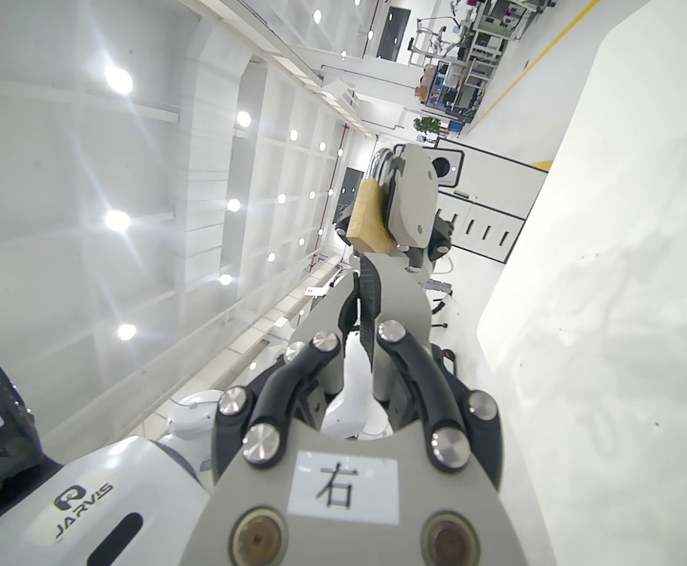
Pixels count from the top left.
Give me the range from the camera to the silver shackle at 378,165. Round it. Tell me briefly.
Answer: It's roughly 0.2 metres from the lens.
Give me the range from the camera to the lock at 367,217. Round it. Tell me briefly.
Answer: It's roughly 0.2 metres from the lens.
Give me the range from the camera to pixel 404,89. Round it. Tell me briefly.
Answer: It's roughly 6.4 metres from the lens.
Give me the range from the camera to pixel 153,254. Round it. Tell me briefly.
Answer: It's roughly 3.9 metres from the lens.
